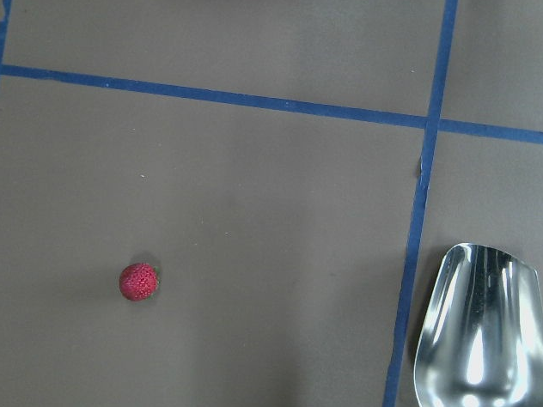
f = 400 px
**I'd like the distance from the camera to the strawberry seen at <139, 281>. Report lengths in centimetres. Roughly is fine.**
33 cm.

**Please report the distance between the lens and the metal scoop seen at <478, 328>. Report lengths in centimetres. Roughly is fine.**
It's about 31 cm away.

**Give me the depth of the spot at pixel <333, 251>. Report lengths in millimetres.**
I'd estimate 336 mm.

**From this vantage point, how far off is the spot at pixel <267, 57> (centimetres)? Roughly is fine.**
34 cm from the camera.

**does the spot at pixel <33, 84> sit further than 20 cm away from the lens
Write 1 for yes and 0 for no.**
1

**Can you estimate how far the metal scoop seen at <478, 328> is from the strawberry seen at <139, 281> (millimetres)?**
I get 273 mm.

